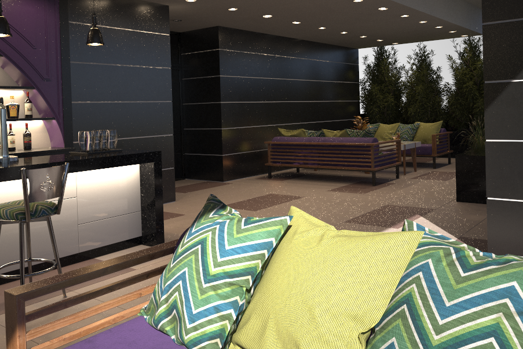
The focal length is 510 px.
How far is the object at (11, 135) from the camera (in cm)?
553.1
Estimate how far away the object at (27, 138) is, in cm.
566.1
